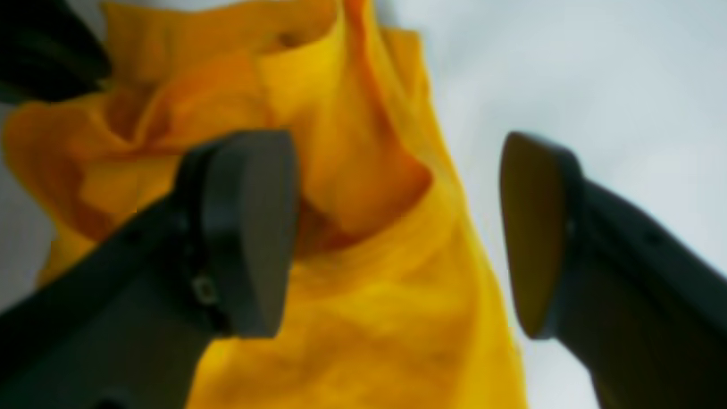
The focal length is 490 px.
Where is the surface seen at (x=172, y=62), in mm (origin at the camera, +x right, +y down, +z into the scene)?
(-87, -65, 230)

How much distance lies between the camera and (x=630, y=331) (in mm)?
71

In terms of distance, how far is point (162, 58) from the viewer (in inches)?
9.13

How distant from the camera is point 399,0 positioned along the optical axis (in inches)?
11.52

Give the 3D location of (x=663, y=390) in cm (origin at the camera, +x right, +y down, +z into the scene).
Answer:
(4.1, 2.6, 6.5)

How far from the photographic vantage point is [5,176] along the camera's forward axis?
0.727 feet

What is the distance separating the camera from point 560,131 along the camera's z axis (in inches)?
12.35

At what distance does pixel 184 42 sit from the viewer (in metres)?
0.23

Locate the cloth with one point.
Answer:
(357,333)

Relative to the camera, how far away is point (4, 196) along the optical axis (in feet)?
0.72

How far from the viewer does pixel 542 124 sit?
0.31m

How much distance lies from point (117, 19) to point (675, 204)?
1.178ft
